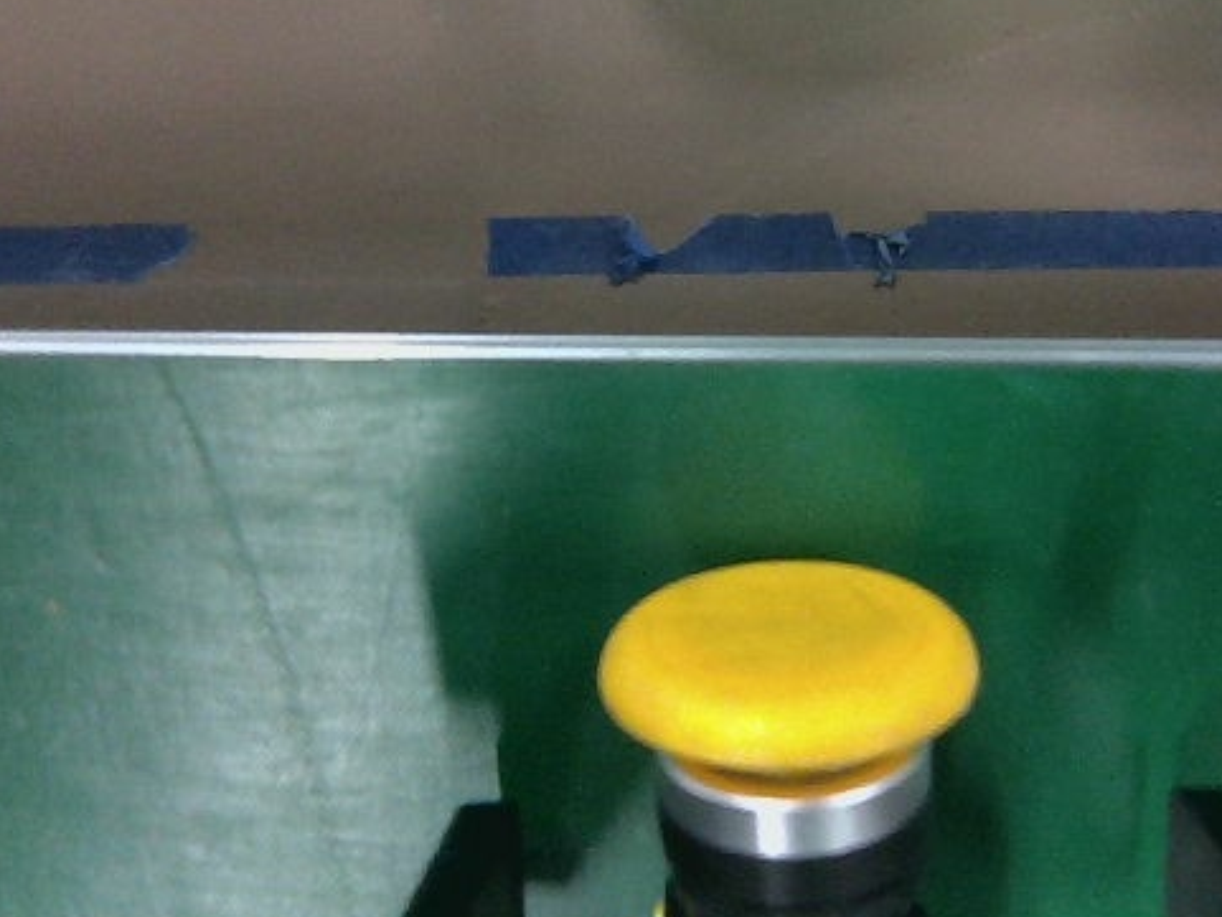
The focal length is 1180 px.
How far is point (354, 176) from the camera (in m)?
0.201
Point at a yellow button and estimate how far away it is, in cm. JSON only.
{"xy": [786, 671], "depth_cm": 11.5}
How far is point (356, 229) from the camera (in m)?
0.202
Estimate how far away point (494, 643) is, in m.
0.142
